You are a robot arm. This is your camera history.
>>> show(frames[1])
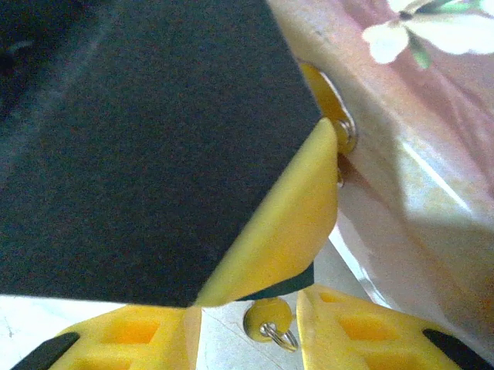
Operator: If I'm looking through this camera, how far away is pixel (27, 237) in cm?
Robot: That's 3.8 centimeters.
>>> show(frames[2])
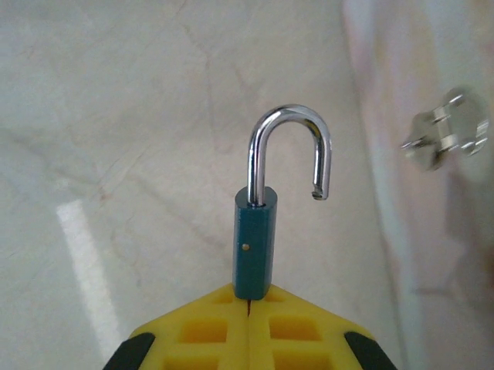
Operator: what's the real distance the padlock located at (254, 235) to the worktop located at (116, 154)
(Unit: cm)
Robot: It comes to 12.3 centimeters.
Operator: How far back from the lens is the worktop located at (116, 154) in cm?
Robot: That's 16.9 centimeters.
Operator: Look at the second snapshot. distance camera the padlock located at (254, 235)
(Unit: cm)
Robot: Approximately 7.6 centimeters.
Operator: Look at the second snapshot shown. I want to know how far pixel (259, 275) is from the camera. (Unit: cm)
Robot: It's about 7.8 centimeters away.
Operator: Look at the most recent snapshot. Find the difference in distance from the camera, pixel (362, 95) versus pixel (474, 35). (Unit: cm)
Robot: Estimated 8.5 centimeters.
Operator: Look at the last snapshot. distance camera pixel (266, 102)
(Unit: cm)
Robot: Depth: 17.9 centimeters.
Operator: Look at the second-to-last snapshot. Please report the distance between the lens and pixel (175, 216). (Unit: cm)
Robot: Estimated at 4.5 centimeters.
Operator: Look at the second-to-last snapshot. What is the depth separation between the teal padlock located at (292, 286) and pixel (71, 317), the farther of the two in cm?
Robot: Around 7.5 centimeters deeper.
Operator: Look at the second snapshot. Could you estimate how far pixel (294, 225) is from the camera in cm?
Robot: 16.6 centimeters or so.
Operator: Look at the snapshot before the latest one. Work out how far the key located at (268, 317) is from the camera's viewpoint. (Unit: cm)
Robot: About 9.1 centimeters.
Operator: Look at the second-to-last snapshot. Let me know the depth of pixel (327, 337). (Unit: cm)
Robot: It's 6.1 centimeters away.
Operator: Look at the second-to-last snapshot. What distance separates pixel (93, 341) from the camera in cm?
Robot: Depth: 6.1 centimeters.
